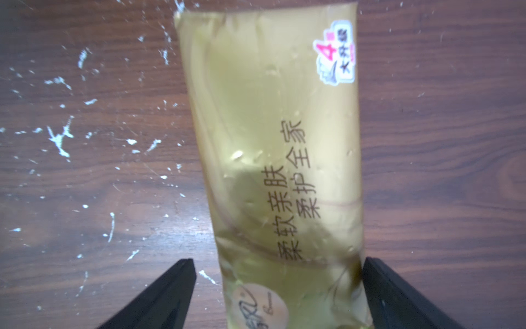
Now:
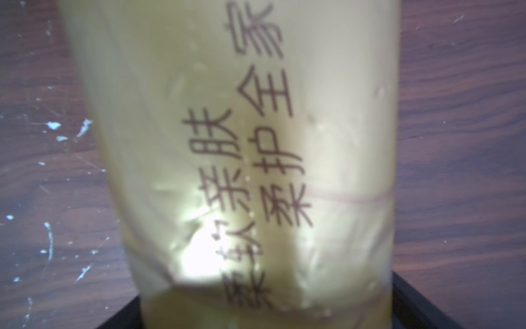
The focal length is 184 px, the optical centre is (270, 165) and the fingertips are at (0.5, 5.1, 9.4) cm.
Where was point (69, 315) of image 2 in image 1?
[115, 289]
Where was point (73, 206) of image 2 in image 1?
[135, 202]
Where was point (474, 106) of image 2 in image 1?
[433, 154]
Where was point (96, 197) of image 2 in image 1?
[153, 196]
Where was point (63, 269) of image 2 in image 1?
[117, 251]
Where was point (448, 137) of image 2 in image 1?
[414, 174]
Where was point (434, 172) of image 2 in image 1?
[404, 198]
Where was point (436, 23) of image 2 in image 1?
[405, 96]
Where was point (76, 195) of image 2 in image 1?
[138, 194]
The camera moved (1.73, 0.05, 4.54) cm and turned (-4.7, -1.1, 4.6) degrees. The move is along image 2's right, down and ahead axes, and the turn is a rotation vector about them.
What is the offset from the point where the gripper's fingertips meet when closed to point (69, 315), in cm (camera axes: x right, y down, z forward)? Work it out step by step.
Match in image 1: (115, 289)
Lens distortion: small
Without the rotation = (115, 289) rotated by (4.7, 1.1, -4.6) degrees = (138, 277)
Parallax in x = 138 - 69 = 69 px
Pixels from centre = 138 - 270 = -132 px
Depth = (focal length * move right - pixels from centre * move ahead) / parallax = (184 * 1.73 - (-132) * 4.54) / 69 = (318.32 - (-599.28)) / 69 = 917.6 / 69 = 13.3 cm
Right of the camera ≈ -14.6 cm
Down from the camera ≈ 10.1 cm
Offset = (right, down, depth) - fingertips = (-14.6, 10.1, 13.3) - (0.5, 5.1, 9.4) = (-15.1, 5.0, 3.9) cm
If I closed now, would that point be between the fingertips? no
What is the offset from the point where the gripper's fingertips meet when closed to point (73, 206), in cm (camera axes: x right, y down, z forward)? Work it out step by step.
Match in image 1: (135, 202)
Lens distortion: small
Without the rotation = (135, 202) rotated by (4.7, 1.1, -4.6) degrees = (145, 196)
Parallax in x = 145 - 73 = 72 px
Pixels from centre = 145 - 270 = -125 px
Depth = (focal length * move right - pixels from centre * move ahead) / parallax = (184 * 1.73 - (-125) * 4.54) / 72 = (318.32 - (-567.5)) / 72 = 885.82 / 72 = 12.3 cm
Right of the camera = (x - centre x) * depth / focal length = (73 - 270) * 12.3 / 184 = -13.2 cm
Down from the camera = (y - centre y) * depth / focal length = (206 - 165) * 12.3 / 184 = 2.7 cm
Offset = (right, down, depth) - fingertips = (-13.2, 2.7, 12.3) - (0.5, 5.1, 9.4) = (-13.7, -2.4, 2.9) cm
If I closed now, would that point be between the fingertips? no
